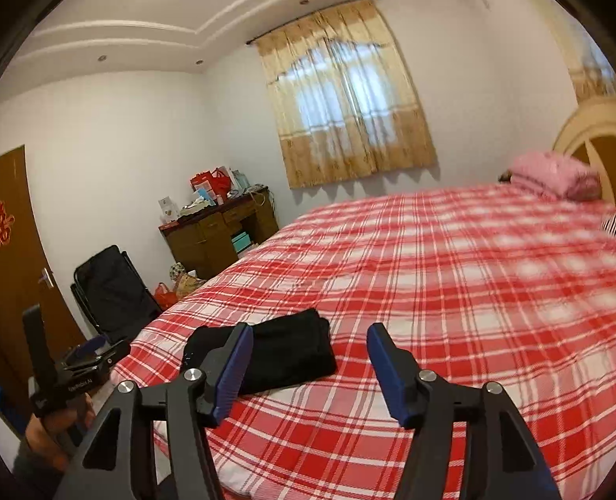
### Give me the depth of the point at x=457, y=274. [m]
About 0.469 meters.

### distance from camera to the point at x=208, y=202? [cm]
About 214.7 centimeters.

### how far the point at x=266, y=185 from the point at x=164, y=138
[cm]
About 131.5 centimeters.

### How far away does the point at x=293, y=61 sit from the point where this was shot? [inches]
About 76.3 inches.

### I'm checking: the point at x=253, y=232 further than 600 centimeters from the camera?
No.

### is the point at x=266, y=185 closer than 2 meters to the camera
No.

